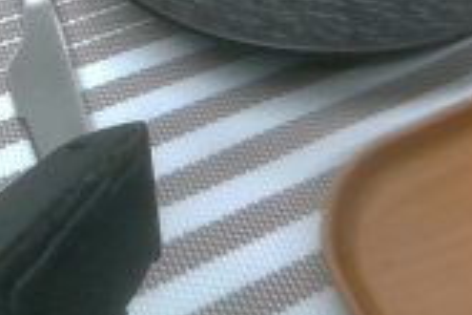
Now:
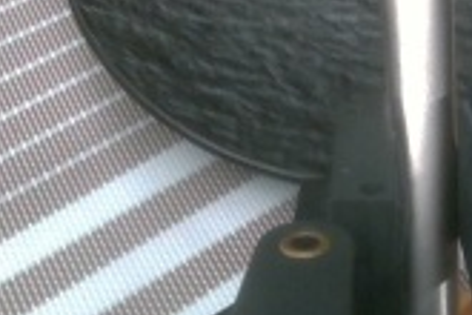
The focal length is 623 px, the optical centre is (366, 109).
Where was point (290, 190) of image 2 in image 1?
[237, 81]
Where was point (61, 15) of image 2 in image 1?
out of view
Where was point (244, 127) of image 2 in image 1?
[200, 13]
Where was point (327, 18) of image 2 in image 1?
out of view
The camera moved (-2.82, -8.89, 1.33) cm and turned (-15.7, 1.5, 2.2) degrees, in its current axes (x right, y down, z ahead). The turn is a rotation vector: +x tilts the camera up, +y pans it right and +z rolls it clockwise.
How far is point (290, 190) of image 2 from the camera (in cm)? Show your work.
Same point in image 1: (237, 81)
Lens distortion: small
Without the rotation = (237, 81) rotated by (15.7, -1.5, -2.2) degrees = (208, -92)
Shift in y = -92 - 190 = -282 px
Pixels from centre = -92 - 109 = -201 px
Depth = (focal length * move down - pixels from centre * move ahead) / shift = (623 * (-8.89) - (-201) * 1.33) / (-282) = (-5538.47 - (-267.33)) / (-282) = -5271.14 / (-282) = 18.7 cm
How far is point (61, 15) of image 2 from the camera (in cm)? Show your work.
Same point in image 1: out of view, so can't triangulate
Depth by eye: about 20.8 cm
